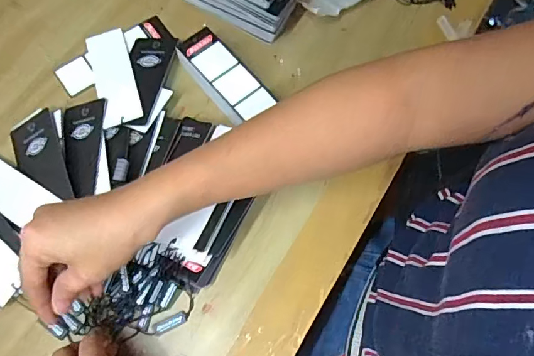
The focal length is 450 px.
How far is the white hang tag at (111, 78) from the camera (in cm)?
44.1
